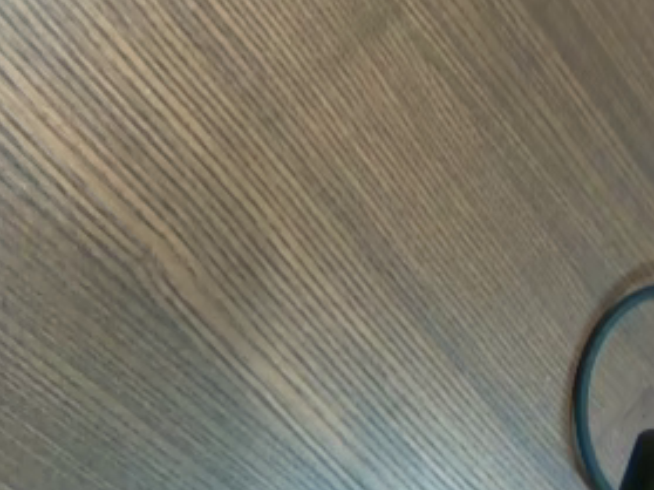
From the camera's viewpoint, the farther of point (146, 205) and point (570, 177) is point (570, 177).
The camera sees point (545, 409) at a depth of 26.0 centimeters.
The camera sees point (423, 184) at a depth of 22.1 centimeters.
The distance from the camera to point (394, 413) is 23.2 centimeters.
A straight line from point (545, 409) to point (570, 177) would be 7.7 centimeters long.
